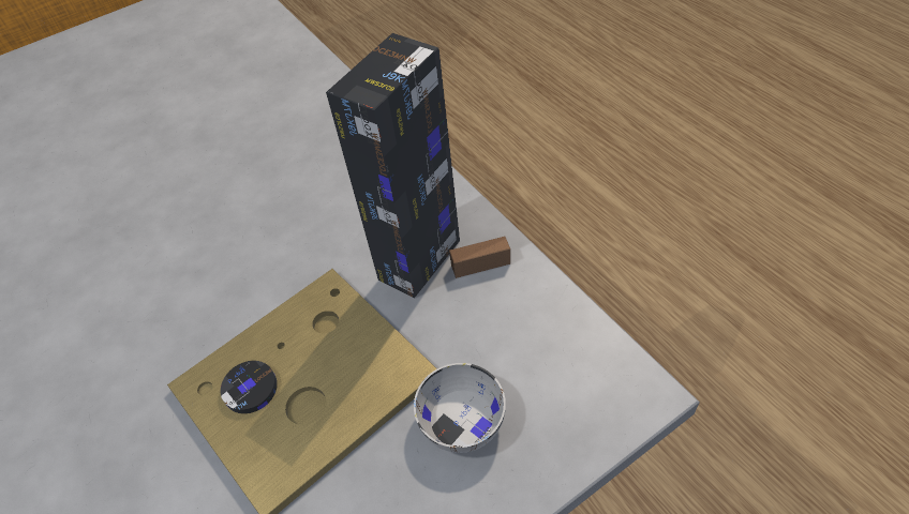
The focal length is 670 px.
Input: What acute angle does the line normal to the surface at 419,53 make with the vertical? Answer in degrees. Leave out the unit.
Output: 0
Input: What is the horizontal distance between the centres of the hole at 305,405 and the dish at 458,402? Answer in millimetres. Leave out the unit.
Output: 147
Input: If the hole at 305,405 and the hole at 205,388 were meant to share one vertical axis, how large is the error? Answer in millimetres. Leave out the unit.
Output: 105
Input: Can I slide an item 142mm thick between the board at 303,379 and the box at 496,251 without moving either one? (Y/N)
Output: N
